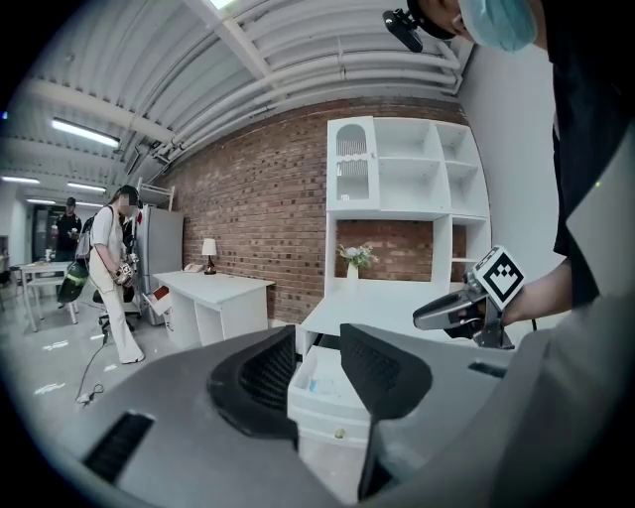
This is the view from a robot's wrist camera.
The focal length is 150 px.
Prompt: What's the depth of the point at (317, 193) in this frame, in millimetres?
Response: 1206

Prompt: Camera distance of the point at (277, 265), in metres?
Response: 1.318

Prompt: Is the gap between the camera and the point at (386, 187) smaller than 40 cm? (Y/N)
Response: N

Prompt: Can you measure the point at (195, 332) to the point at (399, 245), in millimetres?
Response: 2106

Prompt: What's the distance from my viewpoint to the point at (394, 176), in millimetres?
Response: 956

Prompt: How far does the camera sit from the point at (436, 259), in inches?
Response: 33.6

